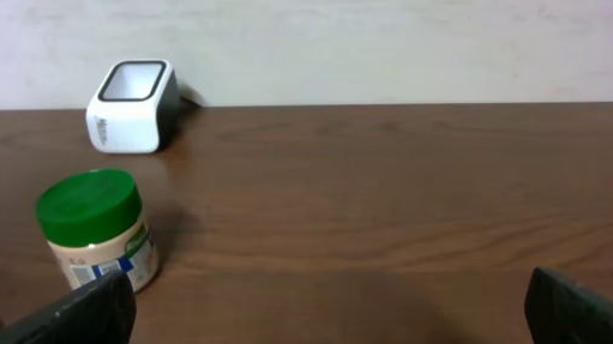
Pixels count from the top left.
Depth estimate for point (271, 246), please.
Answer: Around 0.346 metres
Could you check if point (274, 92) is closer to the camera than 1 metre?
Answer: Yes
Along the viewing direction, how far away is point (439, 127)?
Answer: Around 0.526 metres
depth from camera for point (521, 254)
Answer: Around 0.320 metres
Let me know the depth of point (73, 303).
Answer: Around 0.079 metres
Is distance camera to point (286, 110) smaller than 0.3 metres?
Answer: No
I want to know how far point (74, 100) is from the camera.
Answer: Around 0.628 metres
